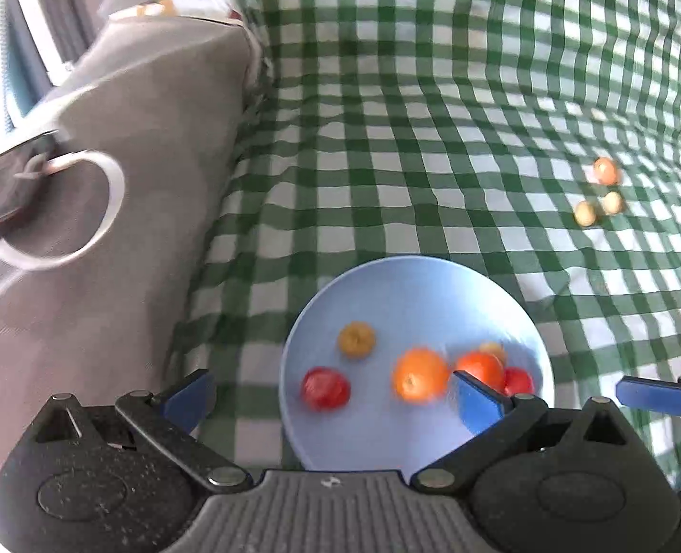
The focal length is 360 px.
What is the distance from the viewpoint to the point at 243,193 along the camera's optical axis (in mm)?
348

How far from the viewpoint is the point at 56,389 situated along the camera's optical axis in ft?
0.399

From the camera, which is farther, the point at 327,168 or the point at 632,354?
the point at 327,168

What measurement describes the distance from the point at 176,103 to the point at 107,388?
22.5 centimetres

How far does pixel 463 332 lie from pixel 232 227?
0.224 metres

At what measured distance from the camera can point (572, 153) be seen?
16.12 inches

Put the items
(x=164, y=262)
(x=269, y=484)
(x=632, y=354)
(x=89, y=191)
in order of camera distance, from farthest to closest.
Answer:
1. (x=632, y=354)
2. (x=164, y=262)
3. (x=89, y=191)
4. (x=269, y=484)

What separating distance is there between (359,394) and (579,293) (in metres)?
0.235

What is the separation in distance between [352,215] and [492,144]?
0.749 feet

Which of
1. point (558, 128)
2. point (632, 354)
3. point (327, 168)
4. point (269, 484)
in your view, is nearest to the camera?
point (269, 484)

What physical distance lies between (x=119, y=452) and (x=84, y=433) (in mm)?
14

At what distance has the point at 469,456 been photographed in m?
0.065

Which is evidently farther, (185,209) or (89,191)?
(185,209)

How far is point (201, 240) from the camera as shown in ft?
0.951

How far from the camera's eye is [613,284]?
29.6 centimetres

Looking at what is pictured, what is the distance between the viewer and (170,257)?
0.223 meters

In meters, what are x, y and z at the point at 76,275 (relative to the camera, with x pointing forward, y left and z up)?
(0.148, 0.137, 0.001)

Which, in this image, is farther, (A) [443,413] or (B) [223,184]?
(B) [223,184]

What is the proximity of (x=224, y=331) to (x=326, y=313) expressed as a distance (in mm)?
80

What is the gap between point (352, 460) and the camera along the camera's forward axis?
0.208 meters

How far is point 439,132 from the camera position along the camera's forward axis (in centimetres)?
42.0

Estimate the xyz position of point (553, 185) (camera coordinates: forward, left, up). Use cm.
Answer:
(37.4, -26.4, 11.4)

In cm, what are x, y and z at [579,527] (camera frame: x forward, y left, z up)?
(3.7, -4.0, -4.1)
